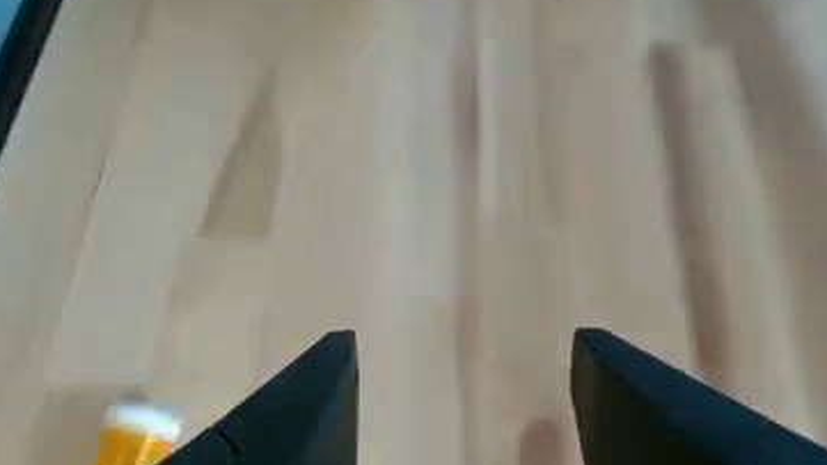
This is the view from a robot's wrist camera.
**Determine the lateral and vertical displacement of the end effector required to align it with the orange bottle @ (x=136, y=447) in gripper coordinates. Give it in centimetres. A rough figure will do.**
Left 11 cm, then down 11 cm

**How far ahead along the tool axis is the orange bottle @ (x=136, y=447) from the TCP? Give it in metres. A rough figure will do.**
0.13 m

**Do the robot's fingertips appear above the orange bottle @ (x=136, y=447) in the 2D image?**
Yes

